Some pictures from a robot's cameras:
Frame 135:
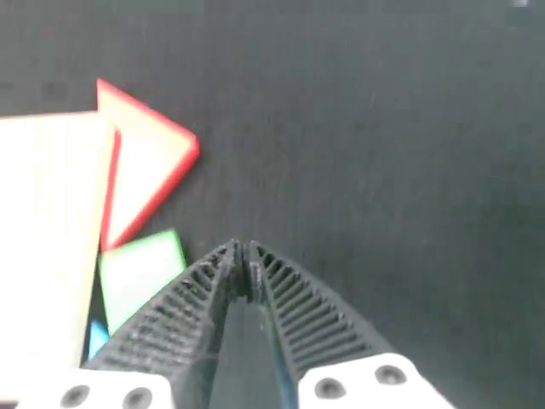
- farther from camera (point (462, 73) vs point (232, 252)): point (462, 73)
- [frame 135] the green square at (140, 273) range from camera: 172 millimetres
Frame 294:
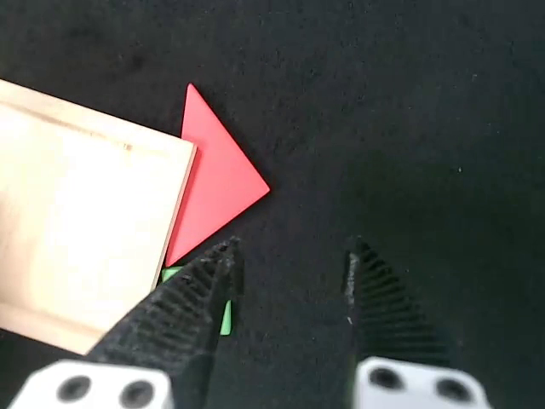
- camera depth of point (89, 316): 204 millimetres
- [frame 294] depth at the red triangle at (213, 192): 205 millimetres
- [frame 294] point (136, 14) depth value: 198 millimetres
